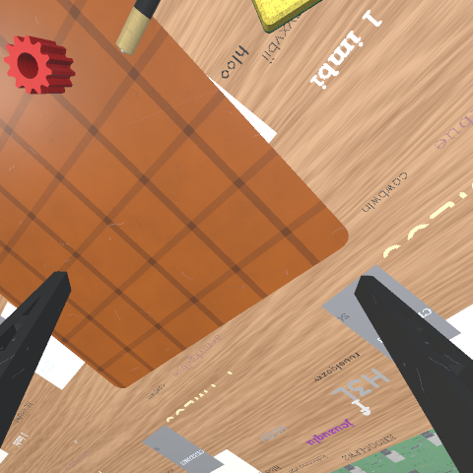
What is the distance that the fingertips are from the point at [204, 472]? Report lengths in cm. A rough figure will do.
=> About 34 centimetres straight-line.
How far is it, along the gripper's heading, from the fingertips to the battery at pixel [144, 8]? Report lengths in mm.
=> Around 110 millimetres to go.
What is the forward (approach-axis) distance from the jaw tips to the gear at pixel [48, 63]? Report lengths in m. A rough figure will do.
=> About 0.11 metres, forward only.
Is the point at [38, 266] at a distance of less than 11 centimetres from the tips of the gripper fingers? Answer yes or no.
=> No
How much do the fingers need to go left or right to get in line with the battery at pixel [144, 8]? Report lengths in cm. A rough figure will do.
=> Probably 3 centimetres left.
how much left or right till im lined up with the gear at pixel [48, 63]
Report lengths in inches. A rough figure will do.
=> 3 inches left.
